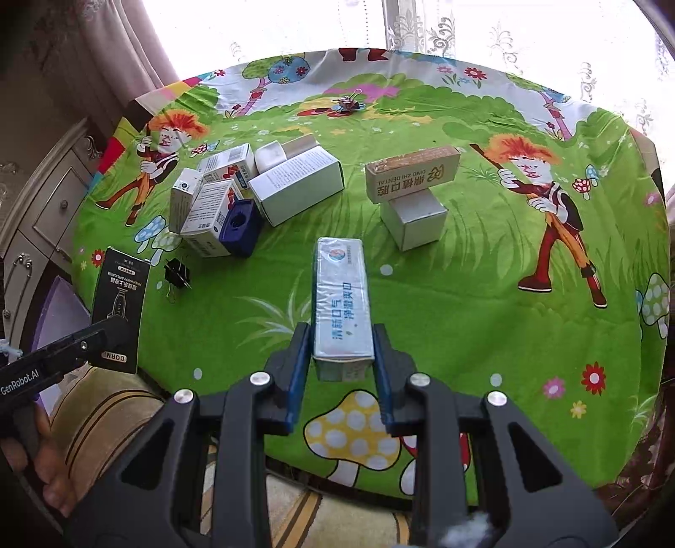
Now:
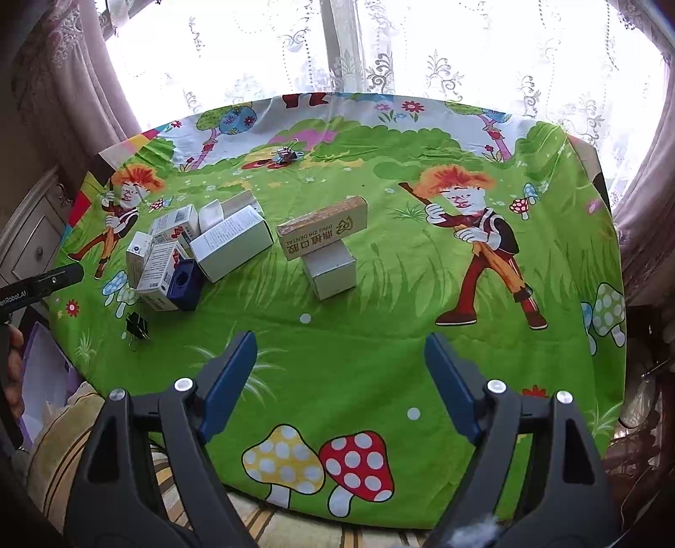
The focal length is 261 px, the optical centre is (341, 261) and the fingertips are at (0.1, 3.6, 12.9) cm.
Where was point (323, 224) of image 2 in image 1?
[417, 168]
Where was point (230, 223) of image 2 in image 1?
[298, 162]
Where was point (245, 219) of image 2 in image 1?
[316, 159]
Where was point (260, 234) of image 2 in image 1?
[332, 176]
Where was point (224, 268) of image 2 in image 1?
[288, 211]
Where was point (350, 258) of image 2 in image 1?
[442, 208]
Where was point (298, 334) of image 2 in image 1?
[378, 287]
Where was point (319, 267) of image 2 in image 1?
[408, 214]
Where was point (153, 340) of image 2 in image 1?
[196, 290]
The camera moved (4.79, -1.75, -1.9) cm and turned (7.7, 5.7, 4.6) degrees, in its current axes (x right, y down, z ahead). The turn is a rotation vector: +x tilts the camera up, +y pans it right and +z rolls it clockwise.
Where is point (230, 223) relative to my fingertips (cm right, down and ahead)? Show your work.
Match in image 1: (298, 162)
Lens distortion: too large to triangulate
Depth ≈ 26.2 cm
Right of the camera ≈ -12.0 cm
Down from the camera ≈ -4.1 cm
From the fingertips = (right, down, depth) - fingertips = (-12.0, -4.1, 26.2) - (0.1, 3.6, 12.9) = (-12.1, -7.7, 13.3) cm
Between the fingers? no
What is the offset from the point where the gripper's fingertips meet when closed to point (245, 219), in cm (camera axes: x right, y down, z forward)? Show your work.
Match in image 1: (316, 159)
Lens distortion: too large to triangulate
Depth ≈ 26.2 cm
Right of the camera ≈ -10.2 cm
Down from the camera ≈ -4.5 cm
From the fingertips = (right, down, depth) - fingertips = (-10.2, -4.5, 26.2) - (0.1, 3.6, 12.9) = (-10.3, -8.1, 13.3) cm
Between the fingers? no
